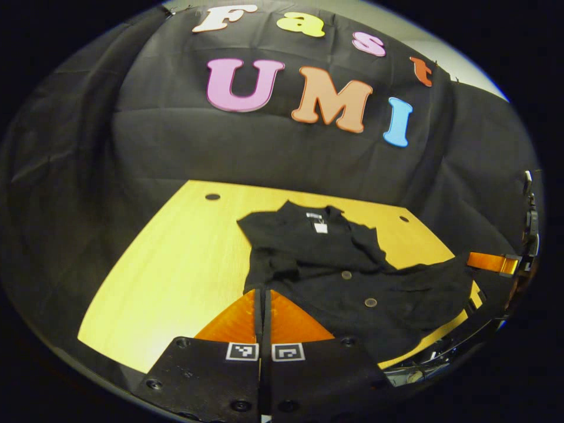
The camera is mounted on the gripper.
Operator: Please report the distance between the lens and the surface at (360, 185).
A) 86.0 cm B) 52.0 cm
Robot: A
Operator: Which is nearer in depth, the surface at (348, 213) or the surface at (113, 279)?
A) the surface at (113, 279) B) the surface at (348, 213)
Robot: A
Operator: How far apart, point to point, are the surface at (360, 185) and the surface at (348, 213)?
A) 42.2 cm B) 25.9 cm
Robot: B
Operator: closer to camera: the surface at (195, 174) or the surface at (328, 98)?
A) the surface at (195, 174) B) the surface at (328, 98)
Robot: B
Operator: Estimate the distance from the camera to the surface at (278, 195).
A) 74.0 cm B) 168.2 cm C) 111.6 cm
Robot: A
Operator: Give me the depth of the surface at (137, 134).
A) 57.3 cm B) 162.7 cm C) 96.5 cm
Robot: A
